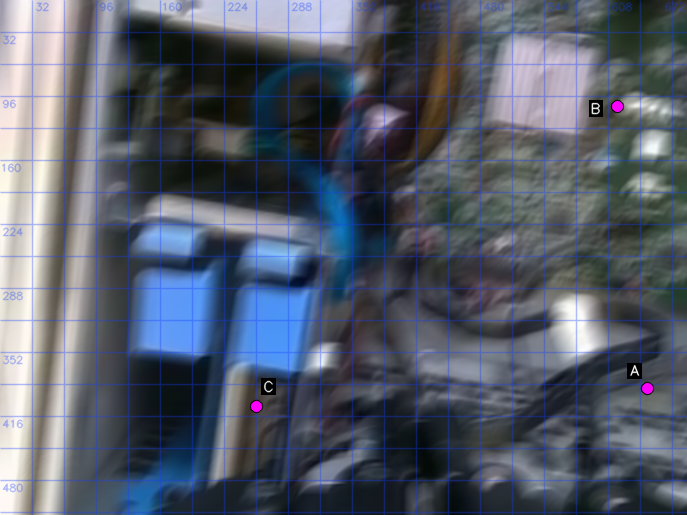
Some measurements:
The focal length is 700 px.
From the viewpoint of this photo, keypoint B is 0.325 meters away.
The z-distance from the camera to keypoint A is 0.365 meters.
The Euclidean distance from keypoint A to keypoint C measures 0.235 meters.
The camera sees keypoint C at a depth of 0.225 meters.
